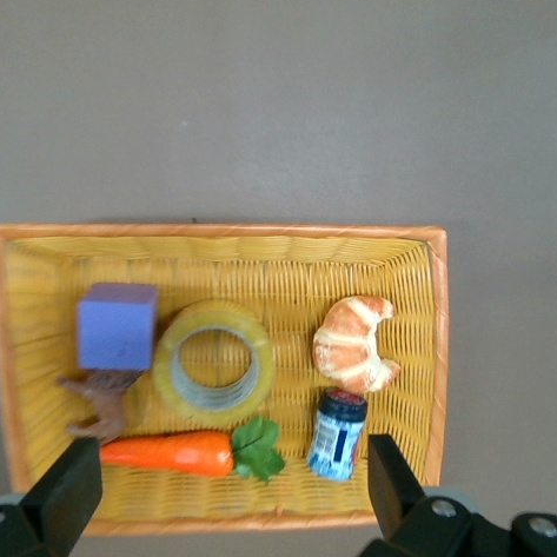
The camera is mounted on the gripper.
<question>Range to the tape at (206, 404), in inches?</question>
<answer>17.1 in.</answer>
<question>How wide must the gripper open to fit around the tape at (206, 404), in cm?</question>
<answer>My estimate is 11.1 cm.</answer>
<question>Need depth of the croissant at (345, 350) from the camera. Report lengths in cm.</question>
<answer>I'd estimate 42.4 cm.</answer>
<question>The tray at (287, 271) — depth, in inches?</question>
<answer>Roughly 17.9 in.</answer>
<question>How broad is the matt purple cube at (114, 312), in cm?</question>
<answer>It measures about 6.2 cm.</answer>
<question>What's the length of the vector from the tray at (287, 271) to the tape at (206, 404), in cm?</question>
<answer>About 15.1 cm.</answer>
